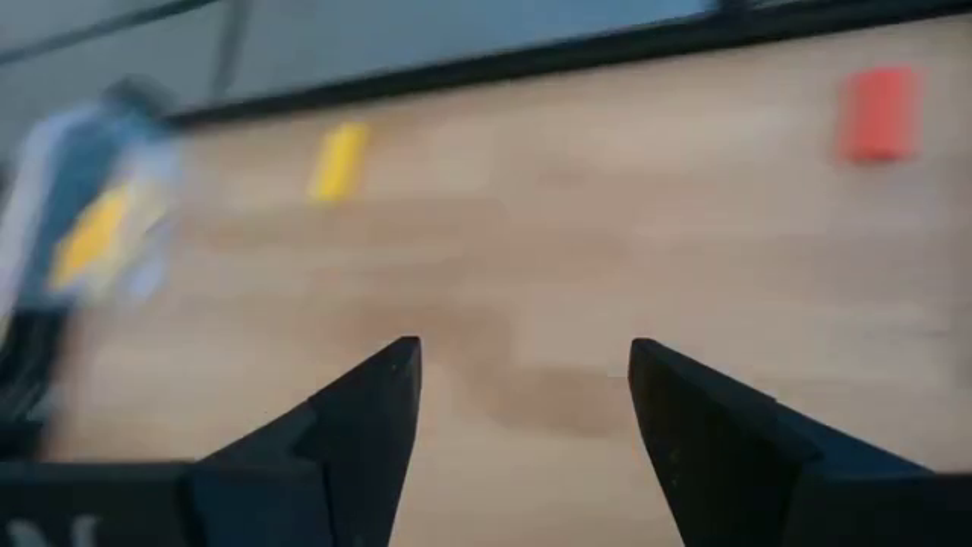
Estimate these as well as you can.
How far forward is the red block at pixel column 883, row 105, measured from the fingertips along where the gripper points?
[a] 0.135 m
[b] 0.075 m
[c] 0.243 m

[c]

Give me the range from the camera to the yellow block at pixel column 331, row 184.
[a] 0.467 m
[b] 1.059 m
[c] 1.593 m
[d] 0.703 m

[a]

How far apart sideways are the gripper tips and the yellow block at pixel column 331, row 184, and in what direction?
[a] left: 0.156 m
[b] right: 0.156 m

[a]

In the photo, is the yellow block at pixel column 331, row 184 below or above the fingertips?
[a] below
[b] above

[b]

